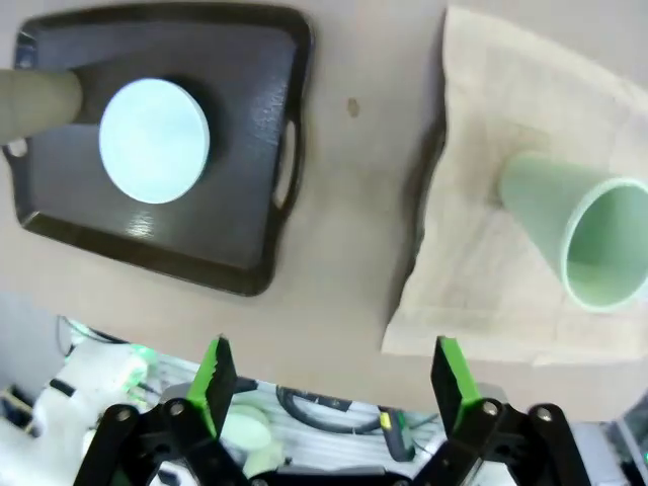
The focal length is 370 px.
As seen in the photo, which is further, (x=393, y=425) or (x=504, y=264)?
(x=393, y=425)

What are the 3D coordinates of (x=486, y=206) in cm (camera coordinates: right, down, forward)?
(15.2, -4.3, 33.3)

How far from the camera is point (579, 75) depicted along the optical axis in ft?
0.85

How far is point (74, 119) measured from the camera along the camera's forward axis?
1.116ft

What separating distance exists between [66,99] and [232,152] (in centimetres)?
20.3

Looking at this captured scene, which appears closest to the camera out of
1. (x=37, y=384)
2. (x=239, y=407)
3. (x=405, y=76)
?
(x=405, y=76)

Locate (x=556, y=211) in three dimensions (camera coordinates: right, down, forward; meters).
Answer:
(0.143, -0.025, 0.200)

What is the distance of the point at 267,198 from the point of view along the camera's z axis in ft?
1.18

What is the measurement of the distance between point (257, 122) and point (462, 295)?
27.0 cm

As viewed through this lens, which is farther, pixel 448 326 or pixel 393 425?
pixel 393 425

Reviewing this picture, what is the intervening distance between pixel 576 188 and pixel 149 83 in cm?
33.3

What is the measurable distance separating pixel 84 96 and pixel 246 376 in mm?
407

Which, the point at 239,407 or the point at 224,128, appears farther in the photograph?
the point at 239,407

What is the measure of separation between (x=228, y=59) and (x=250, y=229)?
173 mm

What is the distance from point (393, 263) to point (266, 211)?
140 mm

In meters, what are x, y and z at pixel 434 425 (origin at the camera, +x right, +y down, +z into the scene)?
(0.215, 0.357, 0.671)

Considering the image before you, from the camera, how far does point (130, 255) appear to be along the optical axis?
0.39 meters

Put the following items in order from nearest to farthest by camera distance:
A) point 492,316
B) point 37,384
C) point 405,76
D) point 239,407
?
point 405,76 < point 492,316 < point 239,407 < point 37,384

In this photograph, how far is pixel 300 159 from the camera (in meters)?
0.31

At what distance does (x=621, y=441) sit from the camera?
64.66 inches

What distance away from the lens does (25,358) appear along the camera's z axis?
192.8cm

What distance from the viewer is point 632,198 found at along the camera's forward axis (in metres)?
0.19

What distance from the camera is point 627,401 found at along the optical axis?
1.429ft
